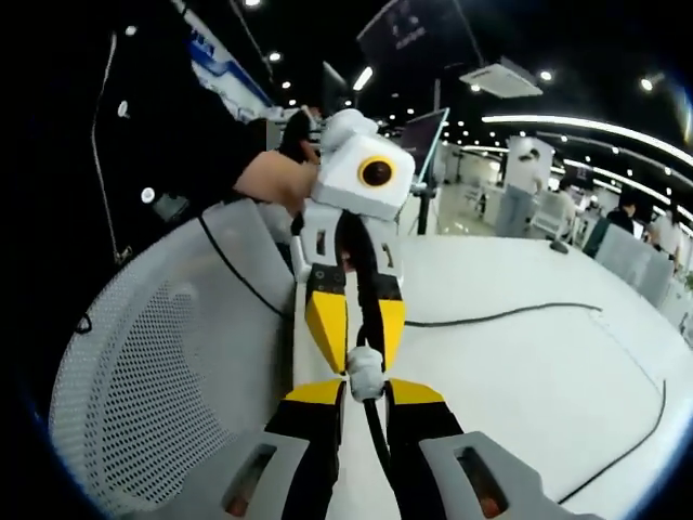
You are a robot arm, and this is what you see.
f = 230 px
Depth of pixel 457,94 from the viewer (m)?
2.936 m
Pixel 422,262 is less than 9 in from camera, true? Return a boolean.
false
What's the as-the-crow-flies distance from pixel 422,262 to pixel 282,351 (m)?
0.350 m
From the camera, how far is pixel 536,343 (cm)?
24.5 cm
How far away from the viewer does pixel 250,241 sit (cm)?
31.4 cm
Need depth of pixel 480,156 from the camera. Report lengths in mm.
4359 mm
